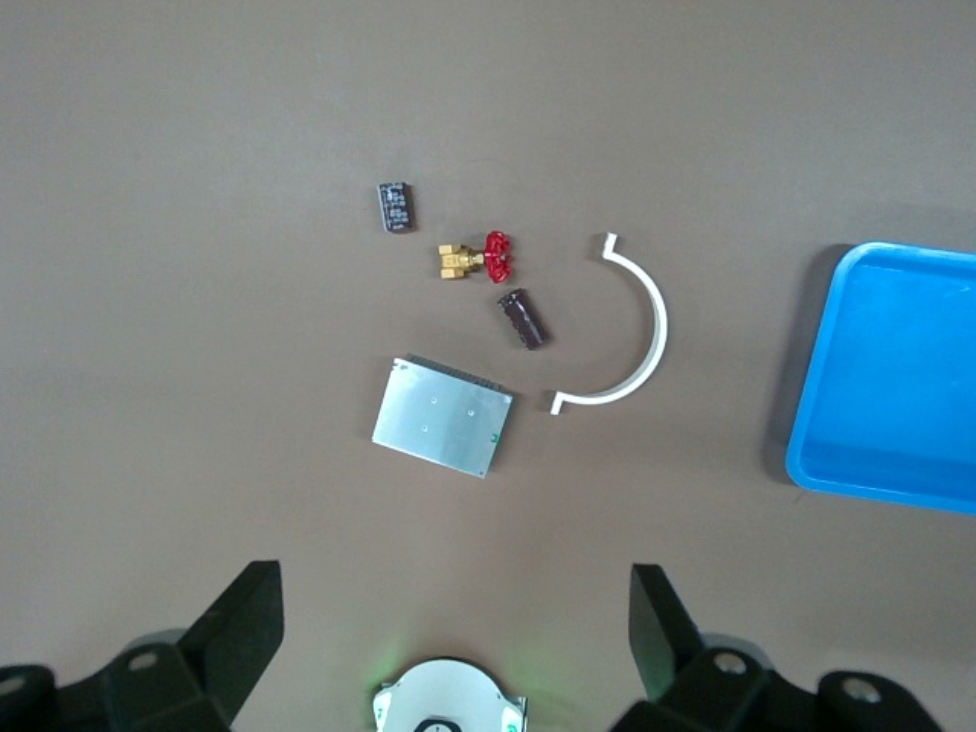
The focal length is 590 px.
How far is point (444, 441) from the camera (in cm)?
63.7
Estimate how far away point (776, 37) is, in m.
0.564
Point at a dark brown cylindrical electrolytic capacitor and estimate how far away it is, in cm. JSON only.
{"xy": [516, 305], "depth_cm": 61.7}
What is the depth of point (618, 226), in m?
0.612
